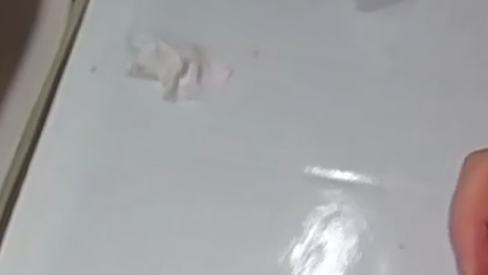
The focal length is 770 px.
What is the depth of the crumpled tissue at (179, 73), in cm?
40.0
